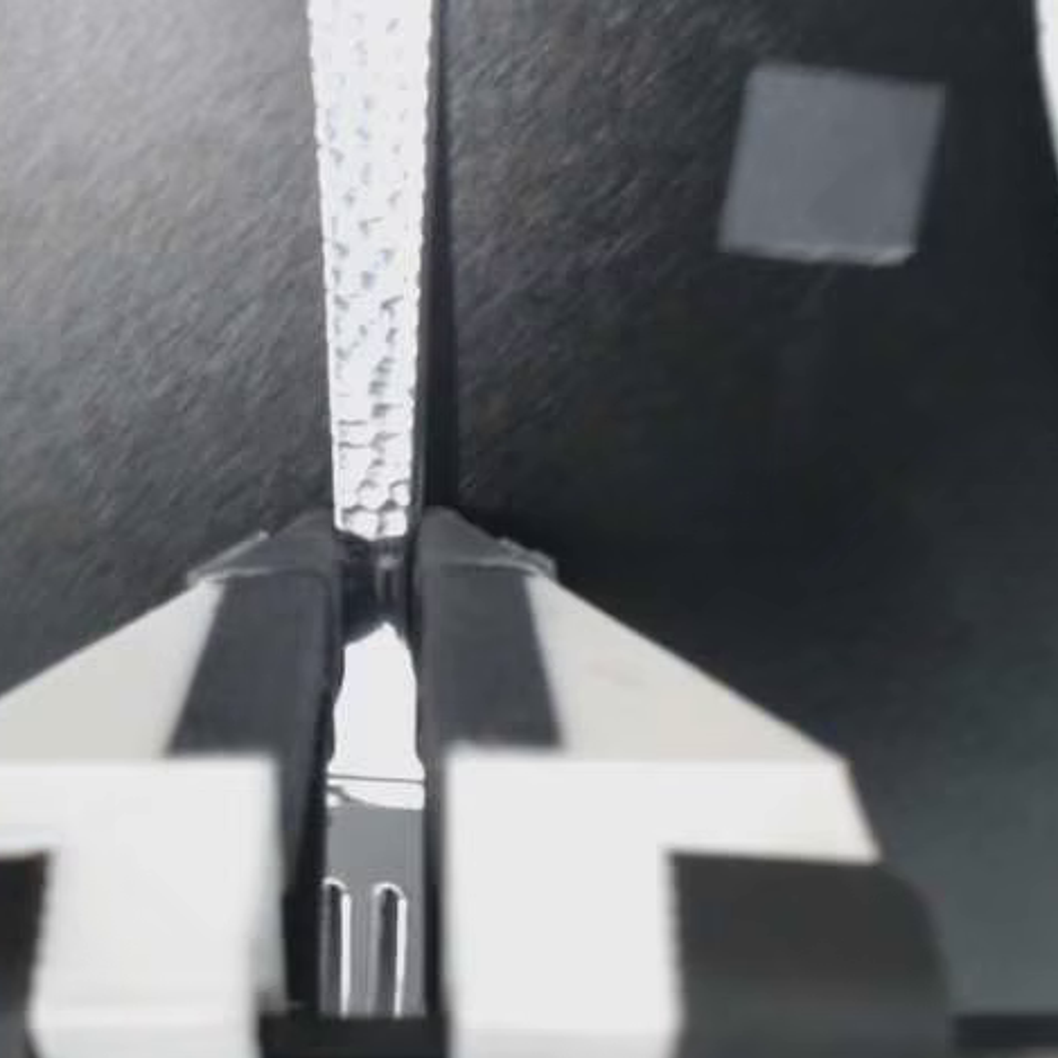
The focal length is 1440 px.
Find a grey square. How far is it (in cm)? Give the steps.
Pixel: (831, 165)
Edges: (733, 154), (928, 182)
Apparent span = sqrt((928 - 733)^2 + (182 - 154)^2) = 197 px
True span ≈ 1.7 cm
Distance = focal length * true span / apparent span = 1440 * 1.7 / 197 = 12.4 cm
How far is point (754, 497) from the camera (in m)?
0.139
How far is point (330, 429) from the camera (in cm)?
14.1
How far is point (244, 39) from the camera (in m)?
0.129
